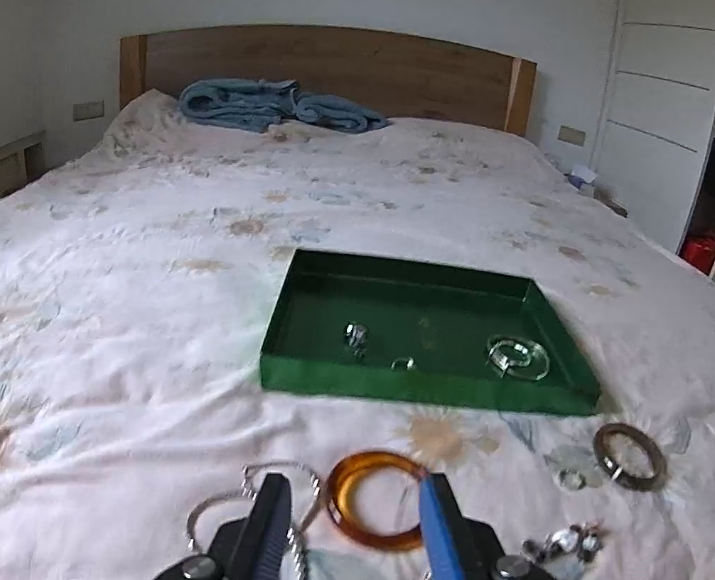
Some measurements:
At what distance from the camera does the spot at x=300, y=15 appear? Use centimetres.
162.8 cm.
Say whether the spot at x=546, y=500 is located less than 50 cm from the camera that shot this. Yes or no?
Yes.
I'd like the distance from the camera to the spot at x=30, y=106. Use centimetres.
147.0 cm.
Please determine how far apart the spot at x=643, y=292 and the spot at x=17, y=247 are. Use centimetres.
107.1 cm.
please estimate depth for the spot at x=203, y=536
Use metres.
0.219 m.
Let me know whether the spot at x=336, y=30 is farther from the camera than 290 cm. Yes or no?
No.
